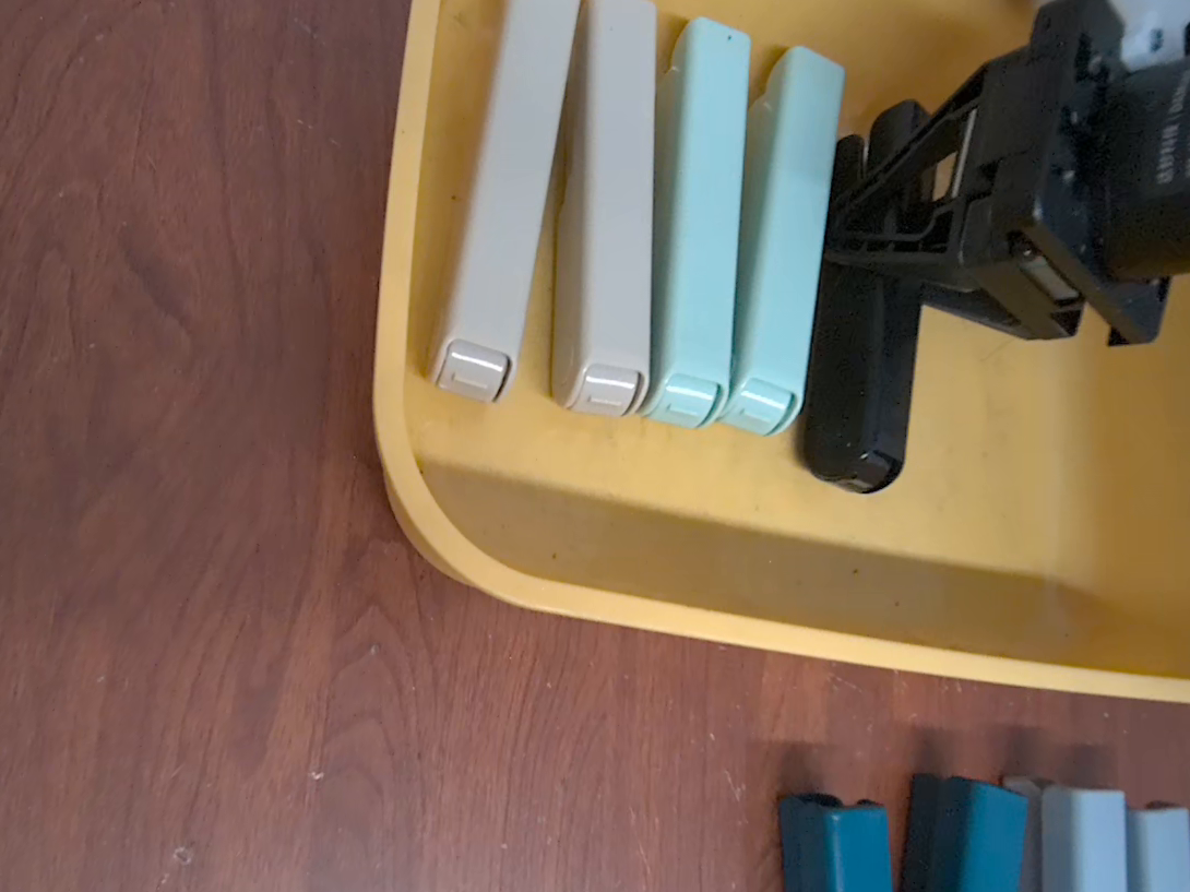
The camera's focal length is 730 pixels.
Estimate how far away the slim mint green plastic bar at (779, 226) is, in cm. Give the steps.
True size ≈ 14.6 cm
Endpoints: (752, 431), (804, 48)
Size in the image = √((804 − 752)² + (431 − 48)²) = 387 px
Distance from the camera = focal length × true size ÷ size in the image = 730 × 14.6 ÷ 387 = 27.5 cm
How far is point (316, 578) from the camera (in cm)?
24.6
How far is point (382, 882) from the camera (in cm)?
24.0
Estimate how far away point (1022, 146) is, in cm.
21.6
